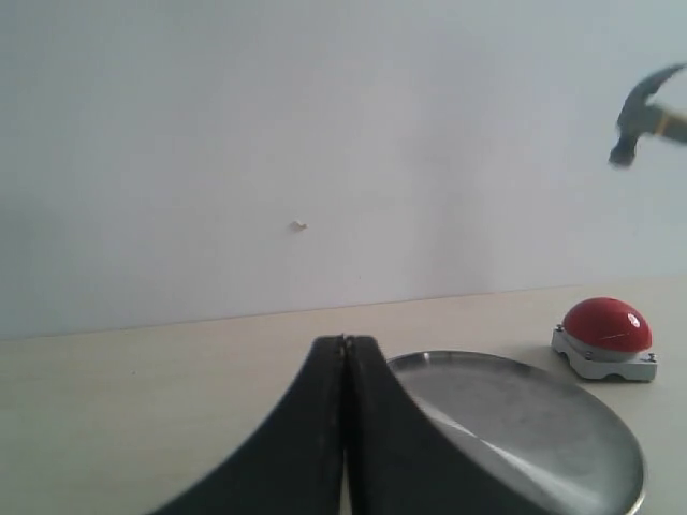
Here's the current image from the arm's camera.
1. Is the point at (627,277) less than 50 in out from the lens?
yes
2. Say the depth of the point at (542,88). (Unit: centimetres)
70.8 cm
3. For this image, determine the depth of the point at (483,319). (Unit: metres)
0.713 m
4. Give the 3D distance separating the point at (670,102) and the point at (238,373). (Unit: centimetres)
69.7 cm
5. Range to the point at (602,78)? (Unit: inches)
28.6 in
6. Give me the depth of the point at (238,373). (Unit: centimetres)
57.2 cm
